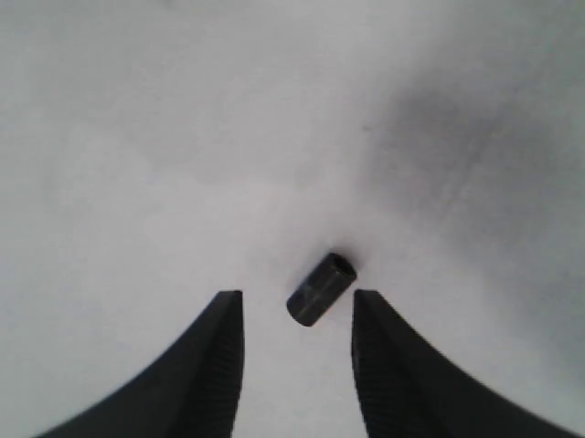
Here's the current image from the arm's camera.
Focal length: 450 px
Which one's further back, the sleeve near (x=320, y=288) or point (x=106, y=411)?
A. point (x=106, y=411)
B. the sleeve near (x=320, y=288)
B.
Which one's further back, point (x=154, y=281) or point (x=367, y=93)?
A. point (x=367, y=93)
B. point (x=154, y=281)
B.
Tell me if point (x=543, y=249) is nearer to the camera than 10 inches.
A. Yes
B. No
A.
How far away from the viewer does point (x=327, y=269) sit?
A. 15.0 inches
B. 4.7 inches
C. 8.4 inches
C.
